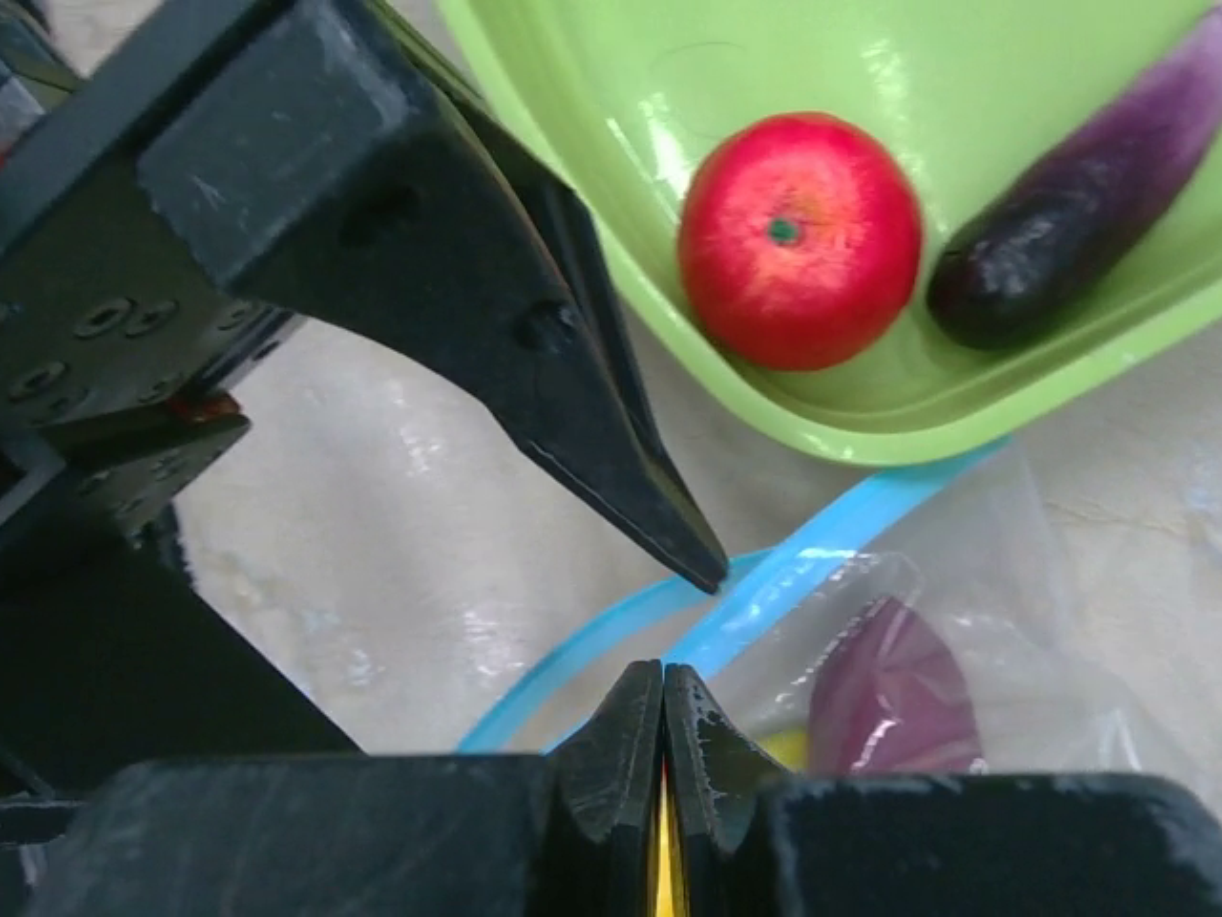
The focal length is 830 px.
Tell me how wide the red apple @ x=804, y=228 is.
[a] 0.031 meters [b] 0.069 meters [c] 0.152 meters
[b] 0.069 meters
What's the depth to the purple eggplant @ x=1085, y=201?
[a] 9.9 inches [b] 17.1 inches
[a] 9.9 inches
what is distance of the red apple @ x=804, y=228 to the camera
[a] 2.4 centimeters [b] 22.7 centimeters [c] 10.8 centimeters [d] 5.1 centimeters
[b] 22.7 centimeters
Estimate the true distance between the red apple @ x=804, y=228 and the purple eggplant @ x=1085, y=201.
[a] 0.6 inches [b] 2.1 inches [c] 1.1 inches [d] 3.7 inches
[d] 3.7 inches
